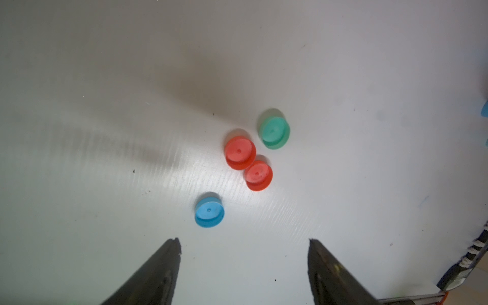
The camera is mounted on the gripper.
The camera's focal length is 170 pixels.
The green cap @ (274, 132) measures 1.0in across.
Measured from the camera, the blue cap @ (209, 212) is 6.1in away.
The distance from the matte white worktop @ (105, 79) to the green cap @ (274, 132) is 4.8in.
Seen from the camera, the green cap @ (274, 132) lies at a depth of 5.8in.
